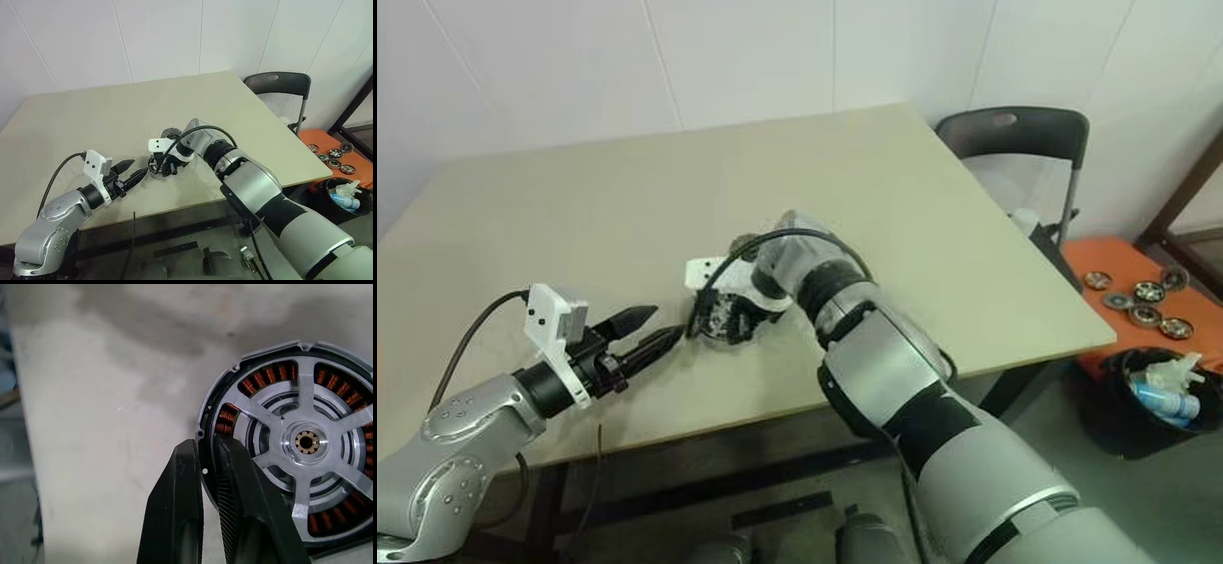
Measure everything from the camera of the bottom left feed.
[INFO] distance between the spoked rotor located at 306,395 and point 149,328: 11.7 cm.
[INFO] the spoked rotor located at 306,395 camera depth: 9.3 cm.
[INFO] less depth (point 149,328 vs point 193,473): Point 193,473.
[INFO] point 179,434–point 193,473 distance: 8.2 cm.
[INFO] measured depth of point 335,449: 9.1 cm.
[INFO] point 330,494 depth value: 9.1 cm.
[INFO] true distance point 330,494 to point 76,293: 20.8 cm.
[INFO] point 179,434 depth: 15.1 cm.
